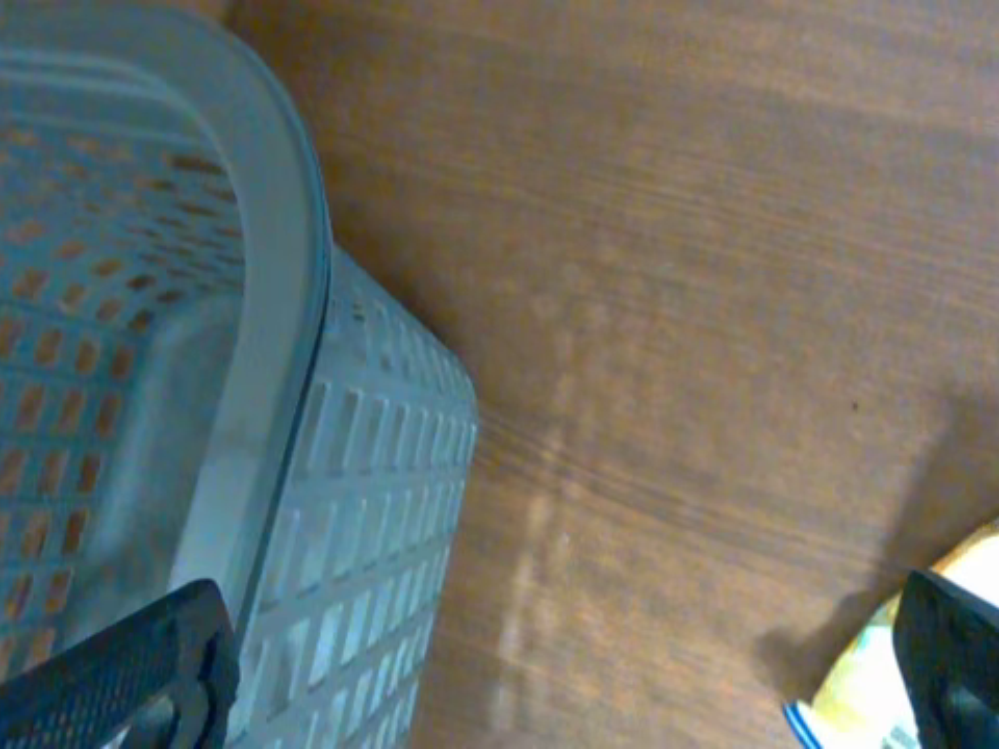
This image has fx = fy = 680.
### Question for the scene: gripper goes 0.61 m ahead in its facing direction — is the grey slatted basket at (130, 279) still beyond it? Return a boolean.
false

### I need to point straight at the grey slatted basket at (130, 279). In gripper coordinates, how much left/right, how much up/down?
left 0.250 m, then down 0.046 m

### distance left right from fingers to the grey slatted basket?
left 0.250 m

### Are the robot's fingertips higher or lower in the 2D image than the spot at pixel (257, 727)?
higher

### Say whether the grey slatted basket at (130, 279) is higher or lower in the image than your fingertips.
higher

